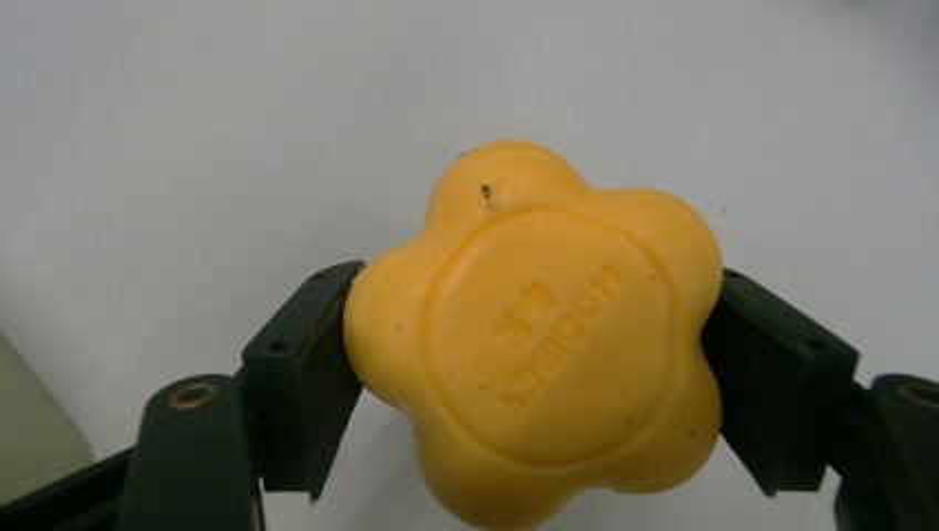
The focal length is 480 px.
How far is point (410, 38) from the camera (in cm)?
18.7
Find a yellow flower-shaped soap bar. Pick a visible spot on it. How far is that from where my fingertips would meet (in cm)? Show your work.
Where the fingertips would meet: at (510, 297), depth ≈ 11.4 cm
Yellow flower-shaped soap bar: at (525, 317), depth ≈ 6.9 cm
Forward = object depth - fingertip depth = 6.9 - 11.4 = -4.5 cm
Right of the fingertips ≈ -0.2 cm
Down from the fingertips ≈ 0.0 cm
Distance = √(forward² + right² + down²) = √((-4.5)² + (-0.2)² + 0.0²) = 4.5 cm
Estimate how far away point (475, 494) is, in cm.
7.1
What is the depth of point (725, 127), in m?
0.173
